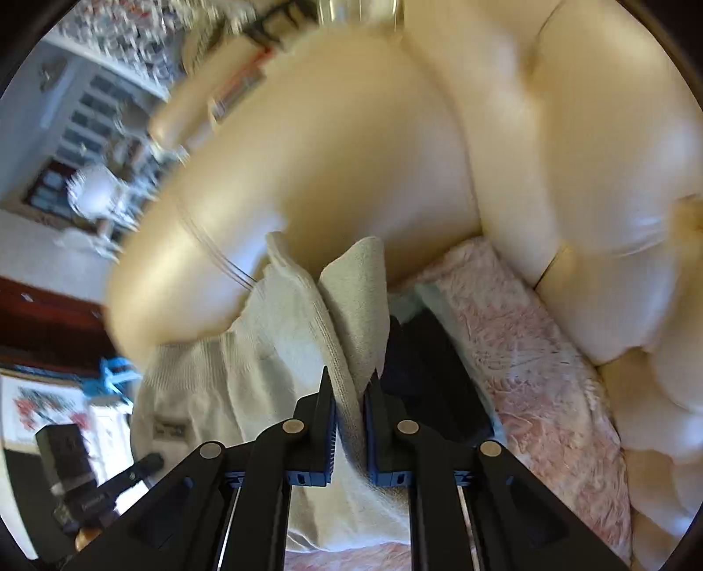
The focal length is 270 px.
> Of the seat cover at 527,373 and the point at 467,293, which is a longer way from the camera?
The point at 467,293
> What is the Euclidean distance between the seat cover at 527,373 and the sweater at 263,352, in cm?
25.5 cm
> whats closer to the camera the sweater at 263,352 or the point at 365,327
The point at 365,327
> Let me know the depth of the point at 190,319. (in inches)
9.7 in
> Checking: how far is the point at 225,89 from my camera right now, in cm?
50.9 cm
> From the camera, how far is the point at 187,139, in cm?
71.3 cm
